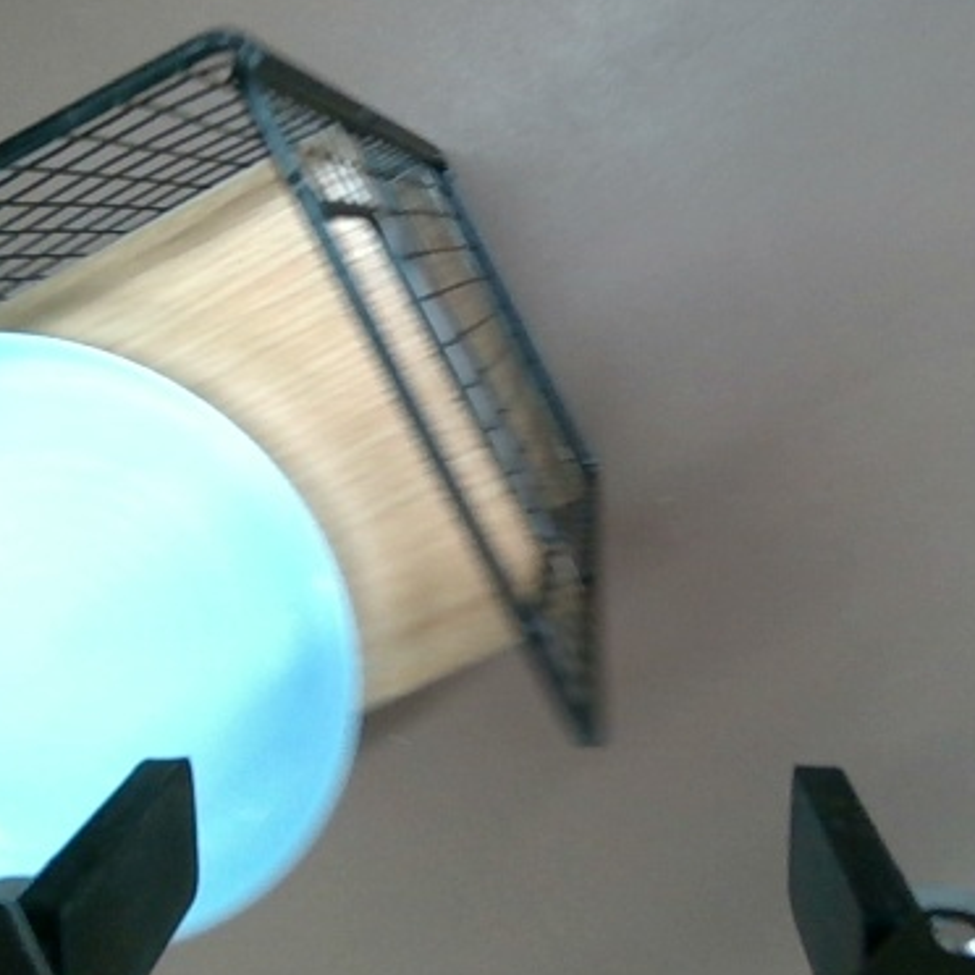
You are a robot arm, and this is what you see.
how much distance between gripper fingers and the rack at (x=431, y=313)
14.2 cm

From the wrist camera view, how far is the plate at (x=17, y=604) from the fingertips?
18.3 cm

